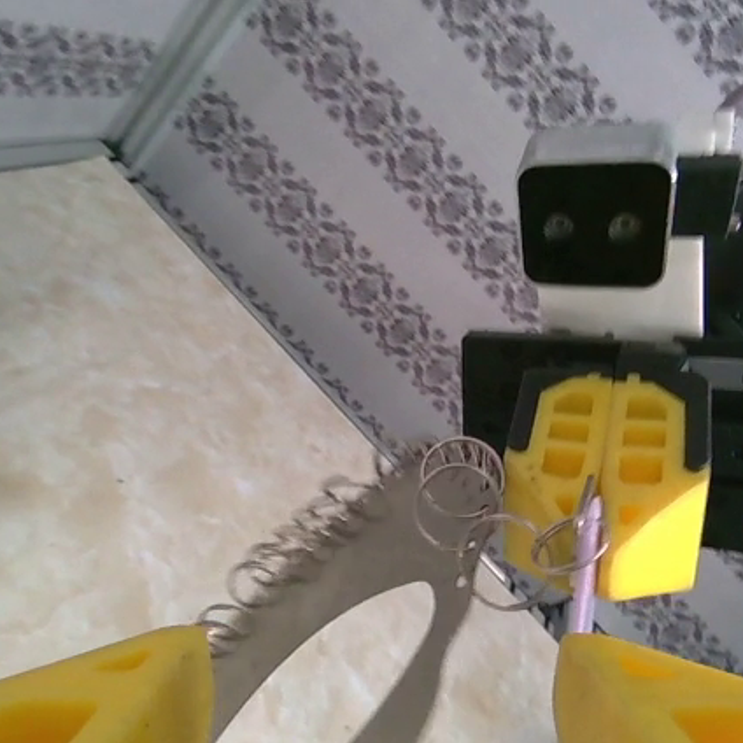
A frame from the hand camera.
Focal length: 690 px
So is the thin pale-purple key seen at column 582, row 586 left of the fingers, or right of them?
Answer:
right
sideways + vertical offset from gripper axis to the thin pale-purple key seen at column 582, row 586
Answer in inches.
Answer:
1.8 to the right, 1.3 down
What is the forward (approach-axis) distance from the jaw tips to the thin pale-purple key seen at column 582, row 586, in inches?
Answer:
2.2
